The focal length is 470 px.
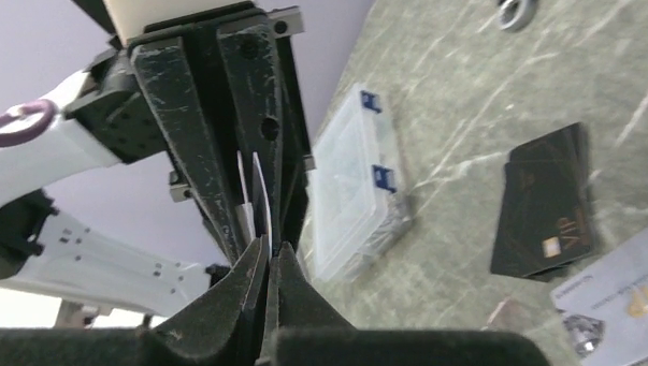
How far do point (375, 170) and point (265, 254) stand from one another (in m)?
0.336

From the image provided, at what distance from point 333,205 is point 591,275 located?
11.36 inches

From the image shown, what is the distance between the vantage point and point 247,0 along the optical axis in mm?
194

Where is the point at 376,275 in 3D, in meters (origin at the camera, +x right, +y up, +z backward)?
(0.053, -0.095, -0.482)

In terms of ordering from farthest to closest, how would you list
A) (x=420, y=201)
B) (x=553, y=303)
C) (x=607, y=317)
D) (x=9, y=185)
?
1. (x=420, y=201)
2. (x=9, y=185)
3. (x=553, y=303)
4. (x=607, y=317)

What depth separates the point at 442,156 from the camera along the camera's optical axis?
0.432 m

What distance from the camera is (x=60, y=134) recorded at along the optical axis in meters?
0.310

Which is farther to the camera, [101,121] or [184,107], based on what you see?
[101,121]

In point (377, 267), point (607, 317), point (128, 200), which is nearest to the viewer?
point (607, 317)

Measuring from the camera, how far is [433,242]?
41.0cm

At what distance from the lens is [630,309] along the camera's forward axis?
9.53 inches

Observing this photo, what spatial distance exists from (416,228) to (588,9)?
216mm

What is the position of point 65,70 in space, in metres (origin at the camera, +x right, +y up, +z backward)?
(-0.393, 0.171, -0.680)

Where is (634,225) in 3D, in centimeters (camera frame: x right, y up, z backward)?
(16.2, -2.3, -25.4)

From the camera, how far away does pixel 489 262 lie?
0.342 meters

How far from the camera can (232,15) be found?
0.189 metres

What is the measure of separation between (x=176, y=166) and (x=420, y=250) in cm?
25.3

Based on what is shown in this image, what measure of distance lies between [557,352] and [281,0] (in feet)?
1.989

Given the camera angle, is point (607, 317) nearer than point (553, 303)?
Yes

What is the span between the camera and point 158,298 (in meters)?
0.505

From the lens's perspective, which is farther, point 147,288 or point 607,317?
point 147,288

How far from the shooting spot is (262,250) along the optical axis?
0.130 m
